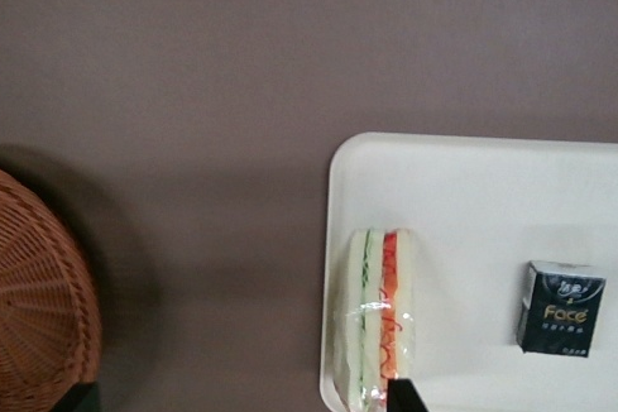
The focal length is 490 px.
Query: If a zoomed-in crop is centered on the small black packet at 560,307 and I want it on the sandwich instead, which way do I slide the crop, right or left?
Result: left
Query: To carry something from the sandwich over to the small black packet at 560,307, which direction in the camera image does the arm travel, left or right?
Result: right
